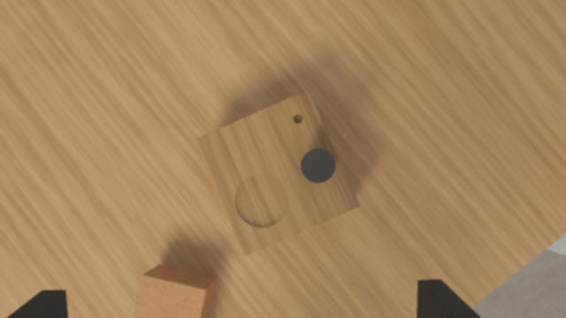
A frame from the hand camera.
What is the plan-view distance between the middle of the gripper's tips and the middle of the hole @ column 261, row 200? Approx. 0.024 m
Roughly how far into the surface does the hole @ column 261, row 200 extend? Approx. 0.003 m
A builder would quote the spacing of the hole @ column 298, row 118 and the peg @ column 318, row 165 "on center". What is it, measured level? Approx. 0.038 m
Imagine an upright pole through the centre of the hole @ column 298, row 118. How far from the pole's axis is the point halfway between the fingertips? Approx. 0.081 m
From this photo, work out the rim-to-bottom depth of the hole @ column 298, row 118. Approx. 0.005 m
